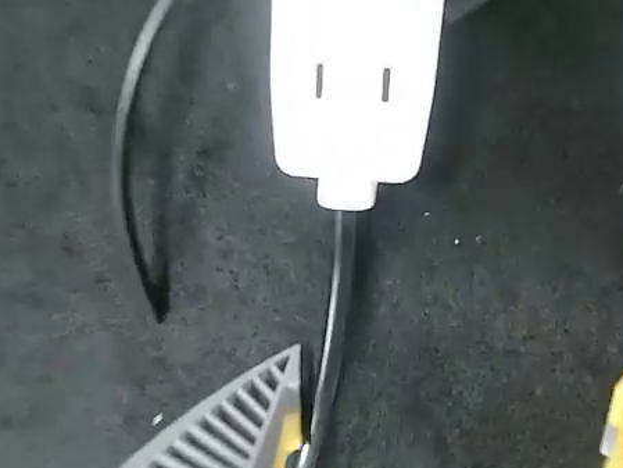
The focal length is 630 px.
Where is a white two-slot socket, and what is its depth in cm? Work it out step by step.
Location: (358, 7)
Opposite edges: (271, 74), (435, 78)
Apparent size = √((435 - 271)² + (78 - 74)²) = 164 px
Real size ≈ 3.0 cm
Depth = focal length × real size / apparent size = 630 × 3.0 / 164 = 11.5 cm
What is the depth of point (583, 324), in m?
0.149
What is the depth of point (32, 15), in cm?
13.5
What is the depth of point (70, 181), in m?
0.146
